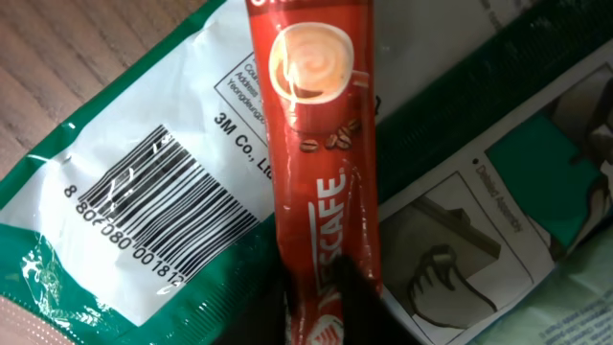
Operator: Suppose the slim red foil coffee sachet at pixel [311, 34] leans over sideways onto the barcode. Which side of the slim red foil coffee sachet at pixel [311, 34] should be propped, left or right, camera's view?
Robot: Left
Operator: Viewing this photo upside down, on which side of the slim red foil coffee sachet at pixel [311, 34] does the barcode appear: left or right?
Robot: Right
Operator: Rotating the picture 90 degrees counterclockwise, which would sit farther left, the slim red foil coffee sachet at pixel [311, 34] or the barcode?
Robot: The slim red foil coffee sachet
